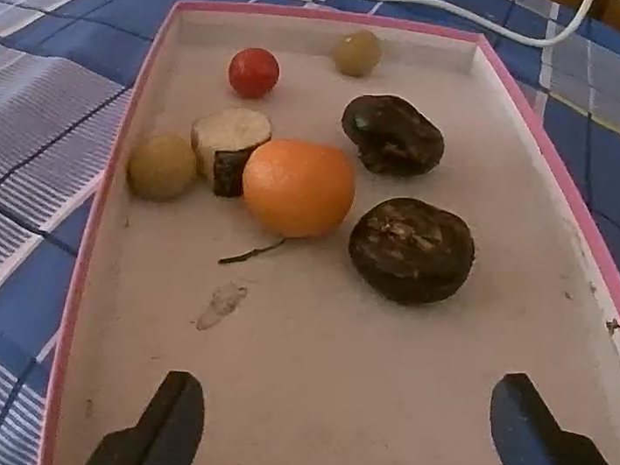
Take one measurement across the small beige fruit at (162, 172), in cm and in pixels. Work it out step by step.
Real span: about 2.6 cm
Opposite edges: (162, 134), (162, 200)
Apparent span = 200 - 134 = 66 px
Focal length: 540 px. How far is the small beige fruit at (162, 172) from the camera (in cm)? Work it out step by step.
Depth = focal length * real span / apparent span = 540 * 2.6 / 66 = 21.3 cm
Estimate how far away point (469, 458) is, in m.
0.162
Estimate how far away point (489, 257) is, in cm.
22.4
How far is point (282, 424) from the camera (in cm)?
16.0
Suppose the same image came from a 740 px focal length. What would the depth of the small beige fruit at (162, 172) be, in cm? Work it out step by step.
Depth = focal length * real span / apparent span = 740 * 2.6 / 66 = 29.2 cm
